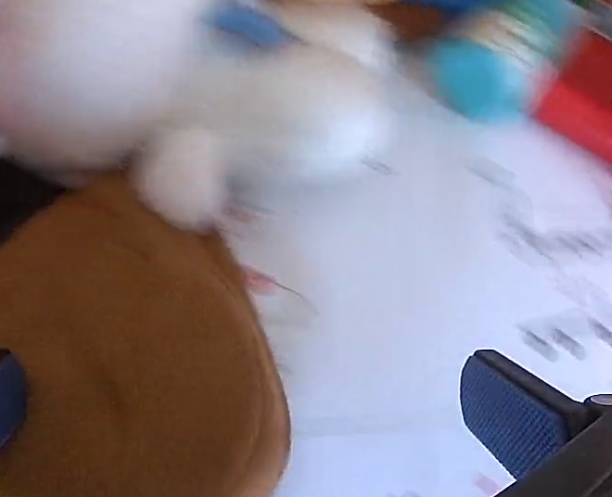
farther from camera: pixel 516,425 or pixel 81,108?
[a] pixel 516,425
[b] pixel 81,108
[b] pixel 81,108
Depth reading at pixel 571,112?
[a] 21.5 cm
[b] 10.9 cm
[a] 21.5 cm
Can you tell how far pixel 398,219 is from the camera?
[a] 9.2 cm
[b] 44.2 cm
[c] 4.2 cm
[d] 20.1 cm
[d] 20.1 cm
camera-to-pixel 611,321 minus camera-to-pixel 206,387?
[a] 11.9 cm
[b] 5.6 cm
[b] 5.6 cm
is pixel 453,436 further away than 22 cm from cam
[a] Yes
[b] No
[b] No
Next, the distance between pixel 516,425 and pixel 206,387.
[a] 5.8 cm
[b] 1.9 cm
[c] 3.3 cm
[a] 5.8 cm
